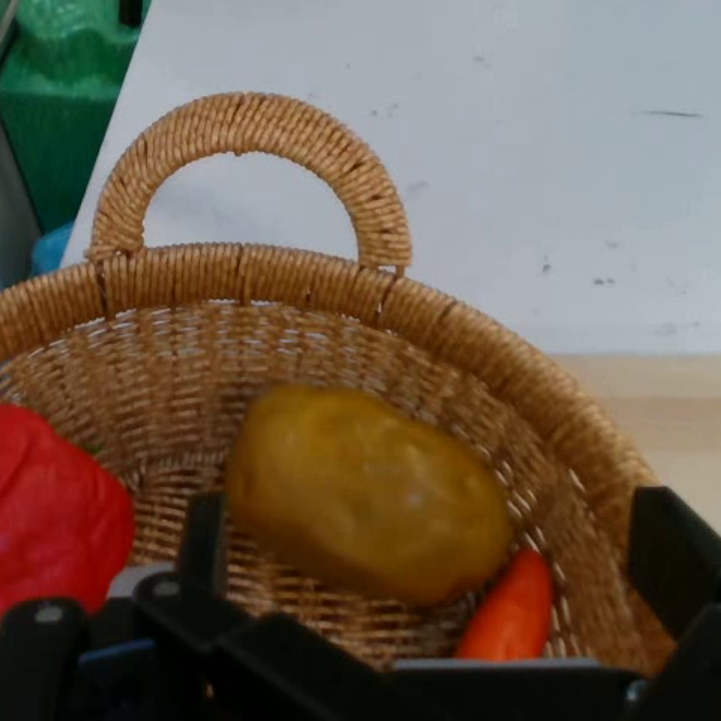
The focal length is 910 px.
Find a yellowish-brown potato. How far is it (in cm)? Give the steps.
Pixel: (368, 490)
Opposite edges: (239, 435), (500, 565)
Size in pixels = √((500 − 239)² + (565 − 435)²) = 292 px
Real size ≈ 8.9 cm
Depth = focal length × real size ÷ size in pixels = 910 × 8.9 ÷ 292 = 27.7 cm
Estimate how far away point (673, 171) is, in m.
0.447
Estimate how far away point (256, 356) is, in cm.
33.5
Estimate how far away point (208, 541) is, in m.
0.151
